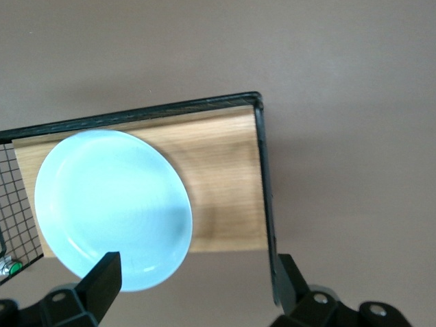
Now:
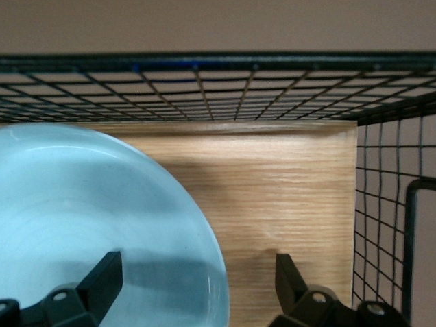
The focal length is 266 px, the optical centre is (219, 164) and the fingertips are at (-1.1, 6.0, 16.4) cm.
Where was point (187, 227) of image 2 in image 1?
[169, 179]
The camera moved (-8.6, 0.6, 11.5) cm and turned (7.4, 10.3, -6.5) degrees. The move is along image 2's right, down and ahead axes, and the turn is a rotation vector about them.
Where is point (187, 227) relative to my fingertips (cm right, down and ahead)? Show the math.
Same point in image 1: (169, 179)
Lens distortion: small
Without the rotation = (169, 179) rotated by (-7.4, -10.3, 6.5) degrees = (113, 207)
Disparity in x = 113 - 187 = -74 px
Pixels from centre = 113 - 219 = -106 px
Depth = (focal length · move right - pixels from centre · move ahead) / disparity = (266 · (-8.6) - (-106) · 11.5) / (-74) = (-2287.6 - (-1219)) / (-74) = -1068.6 / (-74) = 14.4 cm
Right of the camera = (x - centre x) · depth / focal length = (187 - 219) · 14.4 / 266 = -1.7 cm
Down from the camera = (y - centre y) · depth / focal length = (227 - 164) · 14.4 / 266 = 3.4 cm
From the fingertips = (right, down, depth) - fingertips = (-1.7, 3.4, 14.4) - (-1.1, 6.0, 16.4) = (-0.6, -2.6, -2.0) cm
If I closed now, would that point be between the fingertips? no
